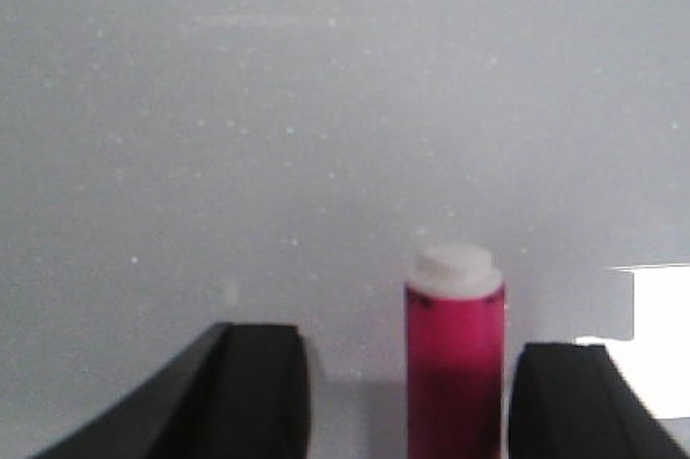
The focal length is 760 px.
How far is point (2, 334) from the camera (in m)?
0.116
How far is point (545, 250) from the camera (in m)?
0.122
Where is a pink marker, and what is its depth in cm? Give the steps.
Position in the image: (455, 290)
Endpoints: (408, 434), (500, 434)
Apparent size = 500 - 408 = 92 px
Physical size ≈ 1.4 cm
Distance = focal length × physical size / apparent size = 760 × 1.4 / 92 = 11.6 cm
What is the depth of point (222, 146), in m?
0.114
